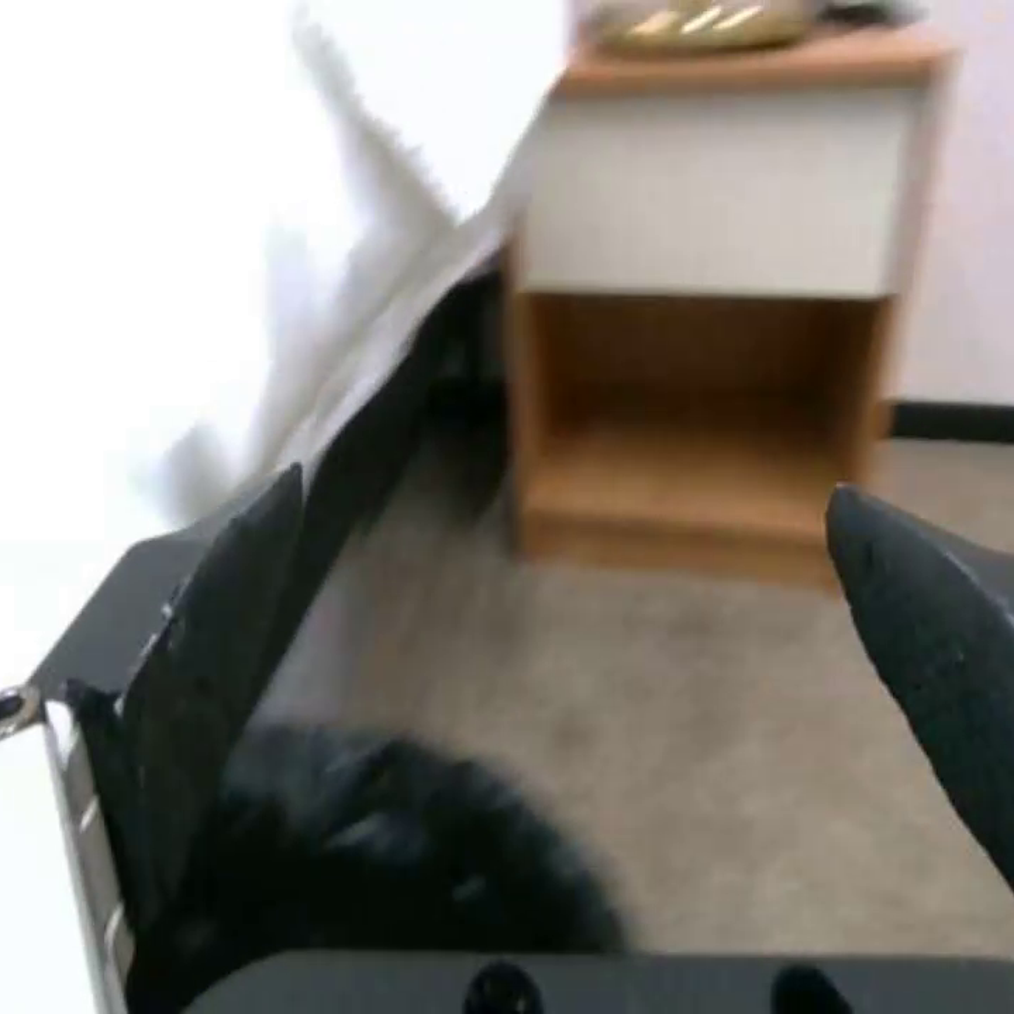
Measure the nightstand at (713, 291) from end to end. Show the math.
Real size ≈ 39.2 cm
Endpoints: (510, 258), (895, 322)
Apparent size = sqrt((895 - 510)^2 + (322 - 258)^2) = 390 px
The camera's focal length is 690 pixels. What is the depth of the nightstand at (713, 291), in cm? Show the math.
Depth = focal length * real size / apparent size = 690 * 39.2 / 390 = 69.4 cm
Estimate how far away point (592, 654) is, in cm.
77.1
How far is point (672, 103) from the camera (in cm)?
64.4
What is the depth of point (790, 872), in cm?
57.7
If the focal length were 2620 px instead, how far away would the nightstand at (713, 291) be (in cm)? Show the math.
Depth = focal length * real size / apparent size = 2620 * 39.2 / 390 = 263.3 cm
